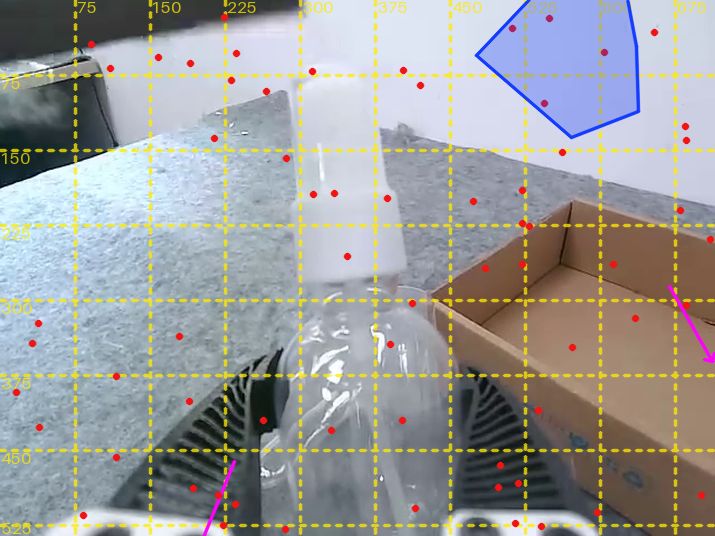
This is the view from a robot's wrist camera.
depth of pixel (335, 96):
11.4 cm
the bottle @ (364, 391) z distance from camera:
11.0 cm
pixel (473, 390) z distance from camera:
11.3 cm
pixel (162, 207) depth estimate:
54.2 cm
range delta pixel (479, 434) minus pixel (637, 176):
-42.4 cm
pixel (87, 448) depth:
29.5 cm
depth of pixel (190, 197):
56.2 cm
